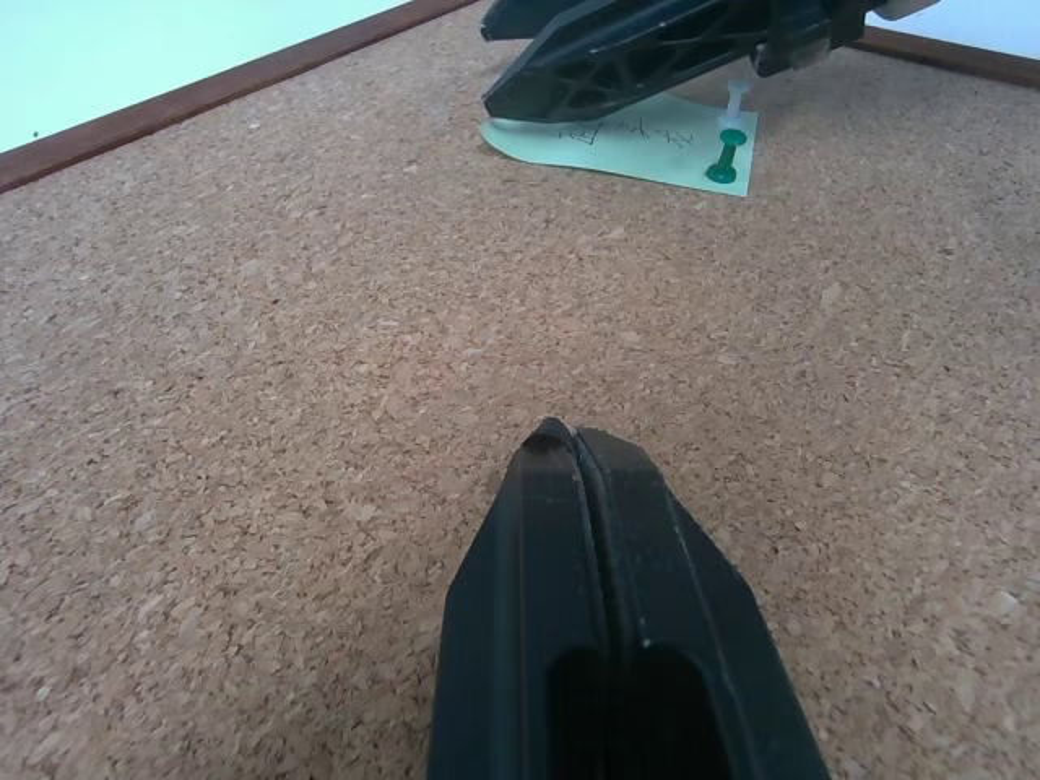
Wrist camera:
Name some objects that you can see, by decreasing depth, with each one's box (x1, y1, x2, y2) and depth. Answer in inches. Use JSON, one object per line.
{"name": "clear push pin", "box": [718, 80, 751, 128], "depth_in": 7.4}
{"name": "green sticky note", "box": [481, 94, 757, 197], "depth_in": 7.2}
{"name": "green push pin", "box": [705, 128, 748, 184], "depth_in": 6.6}

